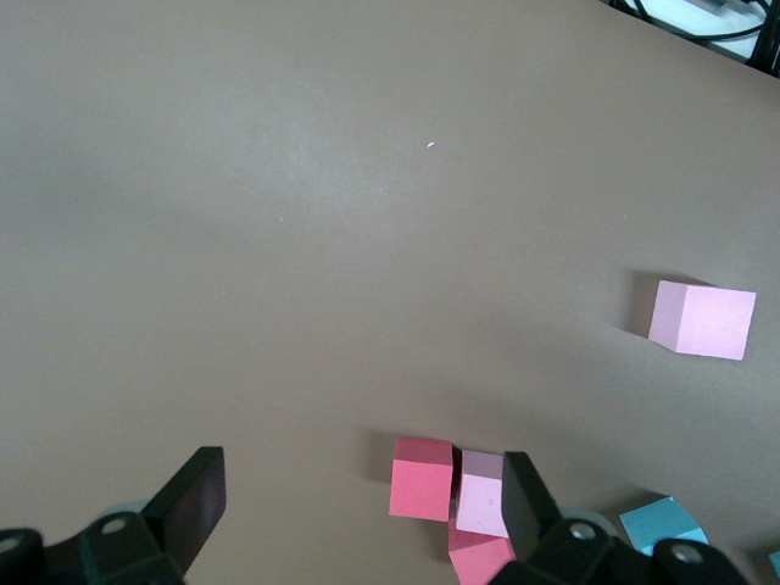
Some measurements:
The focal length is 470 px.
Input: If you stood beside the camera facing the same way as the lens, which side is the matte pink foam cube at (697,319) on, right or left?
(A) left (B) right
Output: B
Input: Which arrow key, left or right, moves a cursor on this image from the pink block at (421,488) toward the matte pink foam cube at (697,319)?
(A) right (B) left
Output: A
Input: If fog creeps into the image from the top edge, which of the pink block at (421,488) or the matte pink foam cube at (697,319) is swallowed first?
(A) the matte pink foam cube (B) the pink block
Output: A
